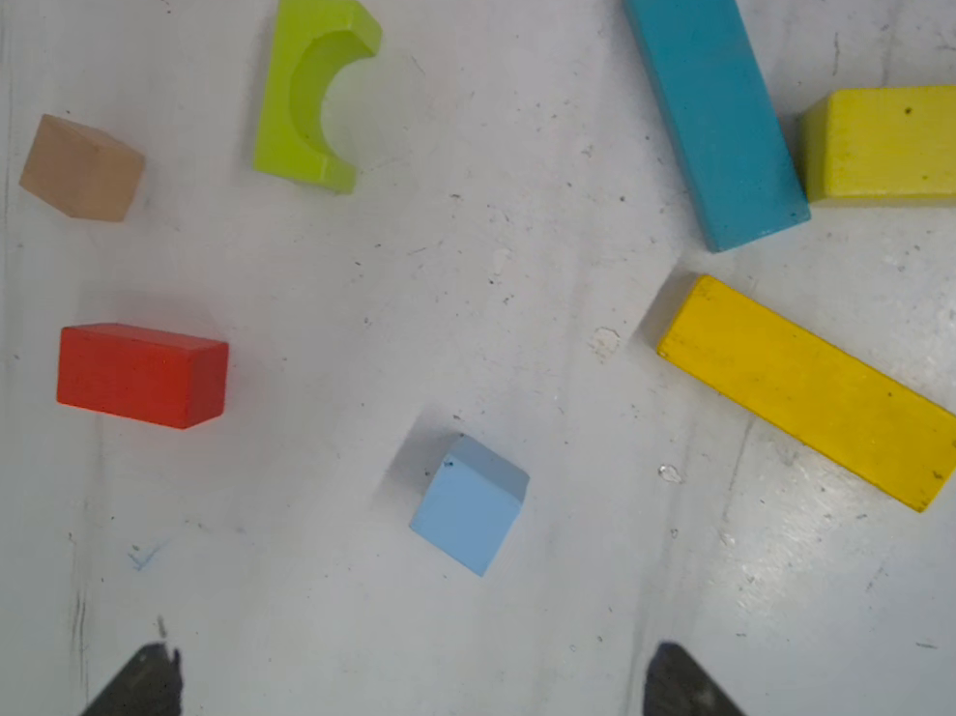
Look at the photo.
Select the object closer to the gripper's fingertips: the long yellow bar or the light blue cube at pixel column 471, row 504.
The light blue cube
When the red block at pixel column 141, row 374 is moved to the light blue cube at pixel column 471, row 504, does it go right or left in the photo?
Right
The light blue cube at pixel column 471, row 504 doesn't move. Which direction in the frame, up or down, does the red block at pixel column 141, row 374 have to travel to reach it?
Down
